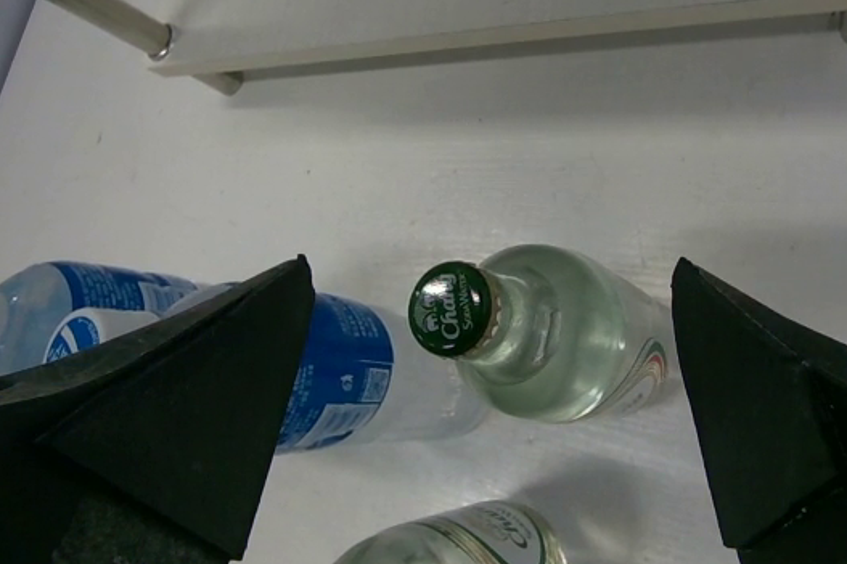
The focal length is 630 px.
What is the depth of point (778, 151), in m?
0.314
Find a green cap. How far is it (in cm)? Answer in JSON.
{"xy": [450, 302], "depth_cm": 17.7}
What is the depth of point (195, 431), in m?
0.097
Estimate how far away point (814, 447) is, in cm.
7.6
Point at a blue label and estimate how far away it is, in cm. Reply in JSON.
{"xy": [343, 380], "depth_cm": 23.7}
